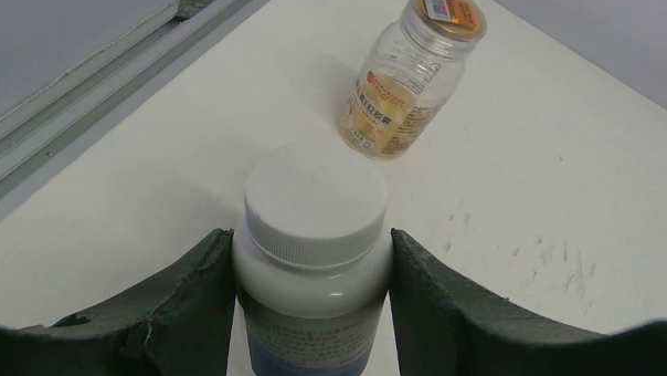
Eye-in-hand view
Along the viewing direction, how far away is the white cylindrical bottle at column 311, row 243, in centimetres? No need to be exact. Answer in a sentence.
The white cylindrical bottle at column 311, row 243 sits about 10 centimeters away.
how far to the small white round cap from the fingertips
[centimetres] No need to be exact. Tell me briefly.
4 centimeters.
